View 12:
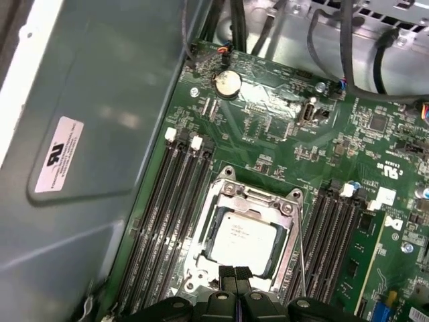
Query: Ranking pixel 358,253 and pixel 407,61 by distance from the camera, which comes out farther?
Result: Pixel 407,61
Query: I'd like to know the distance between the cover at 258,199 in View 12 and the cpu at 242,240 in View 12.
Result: 0.033 m
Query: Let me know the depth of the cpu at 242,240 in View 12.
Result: 0.199 m
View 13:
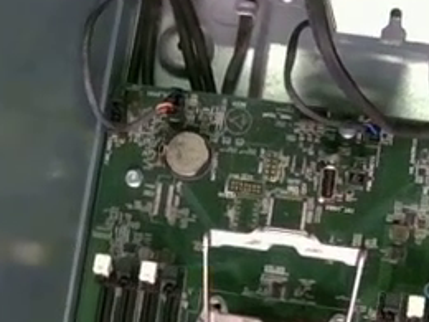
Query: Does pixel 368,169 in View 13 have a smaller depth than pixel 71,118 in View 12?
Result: No
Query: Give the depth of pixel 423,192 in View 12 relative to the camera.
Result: 0.195 m
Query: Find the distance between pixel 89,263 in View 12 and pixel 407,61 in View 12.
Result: 0.296 m
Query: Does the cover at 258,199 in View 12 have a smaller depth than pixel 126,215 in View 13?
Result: Yes
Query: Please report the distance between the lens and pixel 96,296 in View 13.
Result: 0.302 m
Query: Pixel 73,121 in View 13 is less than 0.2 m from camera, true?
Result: No
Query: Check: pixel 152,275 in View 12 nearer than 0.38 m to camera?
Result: Yes
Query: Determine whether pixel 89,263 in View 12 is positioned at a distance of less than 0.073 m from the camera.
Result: No
